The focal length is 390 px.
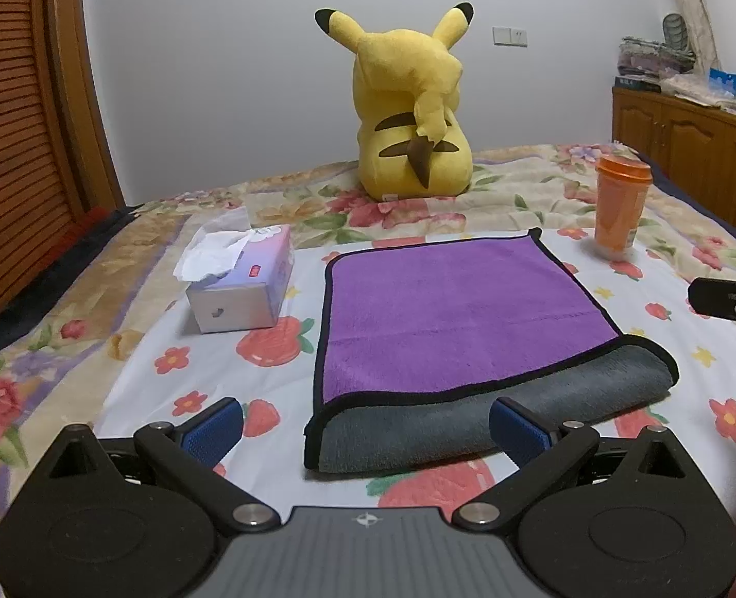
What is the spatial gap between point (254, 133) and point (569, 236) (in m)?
1.506

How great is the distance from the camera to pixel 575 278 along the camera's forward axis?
0.416 metres

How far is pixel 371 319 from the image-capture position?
15.22 inches

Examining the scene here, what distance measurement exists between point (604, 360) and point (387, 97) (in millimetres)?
613

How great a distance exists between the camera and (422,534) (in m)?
0.054

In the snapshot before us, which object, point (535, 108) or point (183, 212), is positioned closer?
point (183, 212)

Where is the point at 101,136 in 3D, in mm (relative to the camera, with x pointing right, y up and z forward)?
(-1304, 811, 1423)

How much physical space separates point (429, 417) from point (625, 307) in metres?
0.283

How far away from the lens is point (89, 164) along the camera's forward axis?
1355mm

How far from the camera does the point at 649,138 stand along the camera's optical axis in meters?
1.328

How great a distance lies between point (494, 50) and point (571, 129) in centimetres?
57.4

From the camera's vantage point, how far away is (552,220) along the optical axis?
614 mm

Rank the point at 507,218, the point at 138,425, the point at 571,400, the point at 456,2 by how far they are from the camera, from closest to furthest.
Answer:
the point at 571,400 < the point at 138,425 < the point at 507,218 < the point at 456,2

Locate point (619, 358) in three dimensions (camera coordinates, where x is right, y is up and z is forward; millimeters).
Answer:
(213, -49, 272)

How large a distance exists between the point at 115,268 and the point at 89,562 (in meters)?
0.683

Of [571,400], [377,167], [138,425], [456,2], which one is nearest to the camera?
[571,400]

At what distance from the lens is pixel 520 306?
0.377 meters

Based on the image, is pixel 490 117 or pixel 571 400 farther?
pixel 490 117

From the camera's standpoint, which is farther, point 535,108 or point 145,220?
point 535,108

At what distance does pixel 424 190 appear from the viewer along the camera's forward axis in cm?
71.7

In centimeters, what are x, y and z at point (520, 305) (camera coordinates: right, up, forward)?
(15.9, -0.6, 37.9)

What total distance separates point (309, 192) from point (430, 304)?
1.891ft

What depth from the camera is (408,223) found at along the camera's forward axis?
63.9cm
